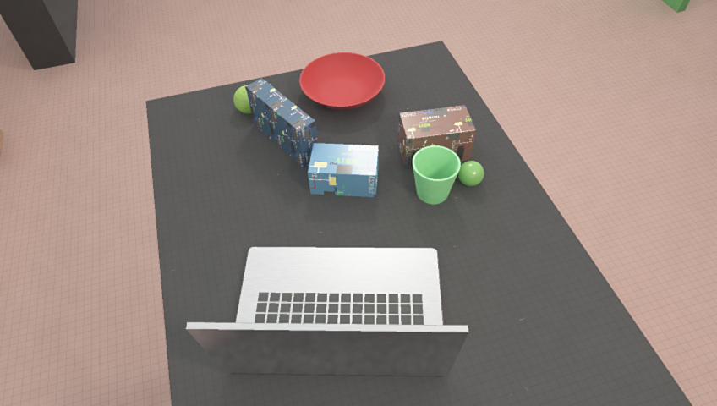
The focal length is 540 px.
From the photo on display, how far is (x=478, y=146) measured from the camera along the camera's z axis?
42.49 inches

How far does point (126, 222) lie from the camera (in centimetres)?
185.3

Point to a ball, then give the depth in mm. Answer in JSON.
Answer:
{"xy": [471, 173], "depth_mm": 981}

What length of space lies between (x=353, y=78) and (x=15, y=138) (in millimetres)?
1628

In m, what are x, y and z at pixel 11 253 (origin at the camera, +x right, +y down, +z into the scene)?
(-1.153, 0.167, 1.782)

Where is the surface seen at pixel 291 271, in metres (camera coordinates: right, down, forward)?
(-0.112, 0.115, 0.891)

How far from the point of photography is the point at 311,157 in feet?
3.231

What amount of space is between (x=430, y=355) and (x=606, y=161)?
61.90 inches

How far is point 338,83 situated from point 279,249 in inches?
18.16

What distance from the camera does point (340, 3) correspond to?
268.3 centimetres

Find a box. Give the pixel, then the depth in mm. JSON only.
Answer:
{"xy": [435, 132], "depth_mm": 990}

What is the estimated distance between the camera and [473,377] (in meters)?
0.786

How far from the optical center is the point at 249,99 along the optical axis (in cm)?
107.5

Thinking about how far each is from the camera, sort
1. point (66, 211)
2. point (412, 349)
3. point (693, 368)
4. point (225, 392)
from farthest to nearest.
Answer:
point (66, 211), point (693, 368), point (225, 392), point (412, 349)

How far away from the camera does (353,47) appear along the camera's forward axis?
8.045 feet

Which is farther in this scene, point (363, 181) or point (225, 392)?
point (363, 181)

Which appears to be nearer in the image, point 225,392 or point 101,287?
point 225,392

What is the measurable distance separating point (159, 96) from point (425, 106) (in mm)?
1501

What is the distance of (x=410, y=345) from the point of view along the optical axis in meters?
0.657

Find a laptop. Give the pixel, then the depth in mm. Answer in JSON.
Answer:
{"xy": [336, 299], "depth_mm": 856}
